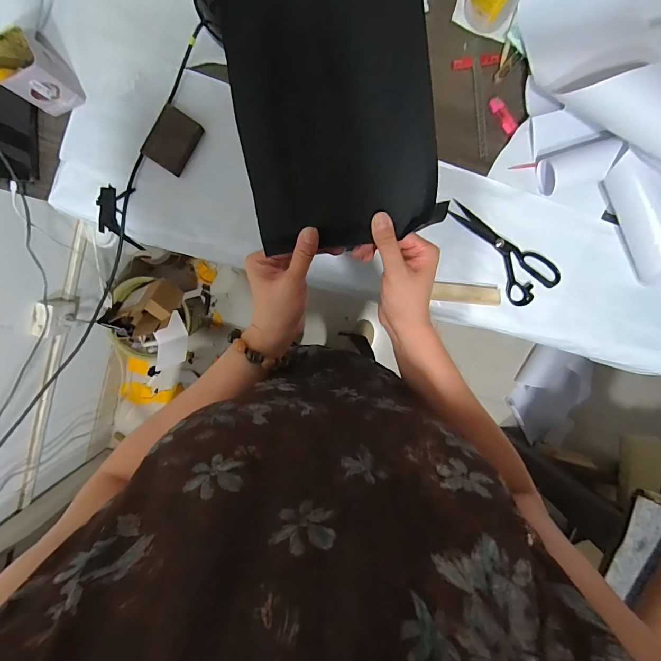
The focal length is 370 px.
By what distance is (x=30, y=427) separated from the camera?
1027 millimetres

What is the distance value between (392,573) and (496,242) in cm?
63.9

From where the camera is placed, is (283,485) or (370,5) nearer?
(283,485)

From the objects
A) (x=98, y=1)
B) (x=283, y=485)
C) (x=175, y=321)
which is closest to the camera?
(x=283, y=485)

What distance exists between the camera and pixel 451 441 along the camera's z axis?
27.6 cm

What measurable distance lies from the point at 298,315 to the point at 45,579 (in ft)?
0.862

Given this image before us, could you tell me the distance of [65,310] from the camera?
97.5 centimetres

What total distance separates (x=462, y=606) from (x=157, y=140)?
759mm

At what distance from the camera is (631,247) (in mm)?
668

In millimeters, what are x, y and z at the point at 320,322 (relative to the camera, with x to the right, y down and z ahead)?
(-39, -31, 1383)

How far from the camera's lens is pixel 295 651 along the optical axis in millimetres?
149

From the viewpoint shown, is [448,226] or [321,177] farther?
[448,226]

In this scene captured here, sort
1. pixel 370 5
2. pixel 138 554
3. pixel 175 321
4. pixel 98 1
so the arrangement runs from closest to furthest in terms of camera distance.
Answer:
pixel 138 554 → pixel 370 5 → pixel 98 1 → pixel 175 321

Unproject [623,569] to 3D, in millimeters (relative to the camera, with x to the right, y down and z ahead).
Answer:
(599, 489, 755)

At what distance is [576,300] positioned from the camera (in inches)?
27.69

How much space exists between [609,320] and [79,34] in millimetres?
1091

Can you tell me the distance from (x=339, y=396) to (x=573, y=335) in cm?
62.4

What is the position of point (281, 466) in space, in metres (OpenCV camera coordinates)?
(-0.032, 0.087, 0.236)

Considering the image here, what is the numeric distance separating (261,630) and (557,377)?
1.532m

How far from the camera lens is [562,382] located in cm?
141.1

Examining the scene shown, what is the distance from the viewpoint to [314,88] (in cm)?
34.9

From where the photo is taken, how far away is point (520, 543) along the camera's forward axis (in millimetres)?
207
